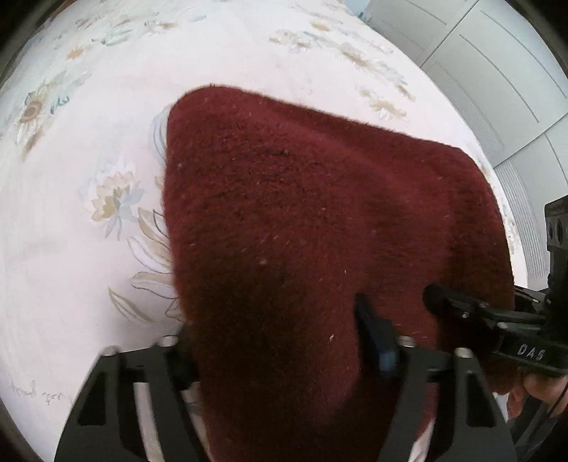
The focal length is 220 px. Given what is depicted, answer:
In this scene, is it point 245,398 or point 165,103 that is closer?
point 245,398

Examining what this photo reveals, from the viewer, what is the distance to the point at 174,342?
0.07 metres

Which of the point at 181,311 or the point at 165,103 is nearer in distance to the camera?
the point at 181,311

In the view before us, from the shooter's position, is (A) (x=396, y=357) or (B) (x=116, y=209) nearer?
(A) (x=396, y=357)

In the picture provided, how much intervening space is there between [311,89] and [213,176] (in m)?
0.19

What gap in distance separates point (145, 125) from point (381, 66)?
0.45 m

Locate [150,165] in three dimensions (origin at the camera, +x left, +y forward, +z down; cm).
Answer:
(9.5, 12.5, -5.2)

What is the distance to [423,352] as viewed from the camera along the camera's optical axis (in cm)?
6.3

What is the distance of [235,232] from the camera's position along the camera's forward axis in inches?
3.18

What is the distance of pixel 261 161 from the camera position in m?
0.09

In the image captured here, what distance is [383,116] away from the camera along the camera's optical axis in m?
0.23

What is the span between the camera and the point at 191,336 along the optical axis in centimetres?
7.6

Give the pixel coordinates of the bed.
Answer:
(89,249)

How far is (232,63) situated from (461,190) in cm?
26.9

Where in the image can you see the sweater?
(320, 220)

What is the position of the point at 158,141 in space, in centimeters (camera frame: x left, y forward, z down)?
(9.7, 13.2, -7.3)

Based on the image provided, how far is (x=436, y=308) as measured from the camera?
118 mm

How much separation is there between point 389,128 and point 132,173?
26.8 centimetres

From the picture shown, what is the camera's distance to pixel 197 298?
0.256 ft
